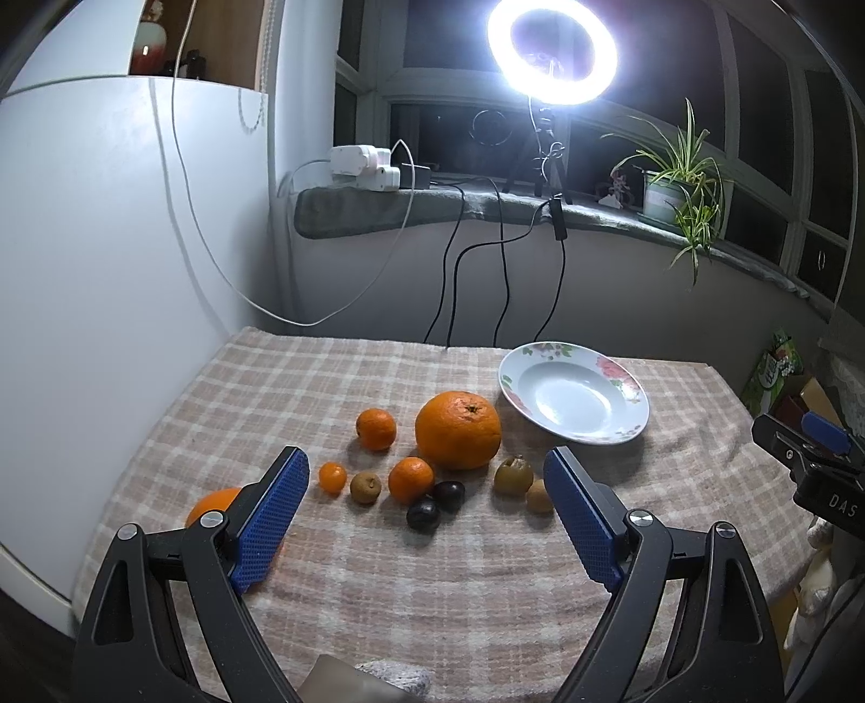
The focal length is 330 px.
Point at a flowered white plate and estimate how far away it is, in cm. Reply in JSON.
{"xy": [569, 389], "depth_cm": 37.2}
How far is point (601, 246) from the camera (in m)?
0.493
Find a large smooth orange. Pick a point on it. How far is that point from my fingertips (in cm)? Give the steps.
Where the fingertips would meet: pixel (426, 446), depth ≈ 13.1 cm
Large smooth orange: pixel (458, 428), depth ≈ 25.8 cm
Ahead = object depth − fingertip depth = 25.8 − 13.1 = 12.7 cm
Right of the fingertips ≈ 2.5 cm
Down from the fingertips ≈ 1.9 cm
Distance = √(ahead² + right² + down²) = √(12.7² + 2.5² + 1.9²) = 13.1 cm
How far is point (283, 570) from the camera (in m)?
0.187
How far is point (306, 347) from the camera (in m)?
0.436
